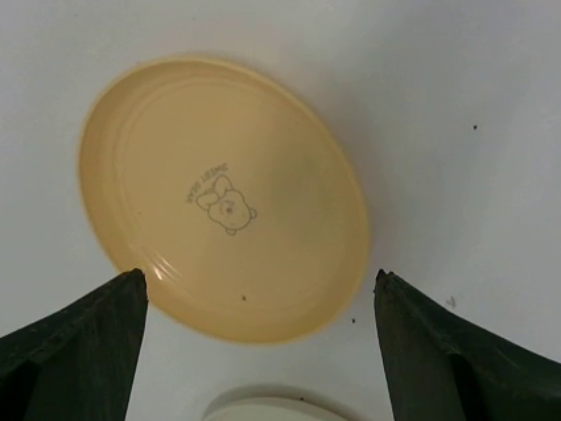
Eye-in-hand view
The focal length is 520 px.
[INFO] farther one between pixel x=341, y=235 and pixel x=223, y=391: pixel x=223, y=391
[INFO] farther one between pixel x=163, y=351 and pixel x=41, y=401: pixel x=163, y=351
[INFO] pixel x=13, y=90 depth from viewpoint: 37 centimetres
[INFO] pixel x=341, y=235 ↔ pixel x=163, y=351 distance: 21 centimetres
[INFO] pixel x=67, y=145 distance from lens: 37 centimetres
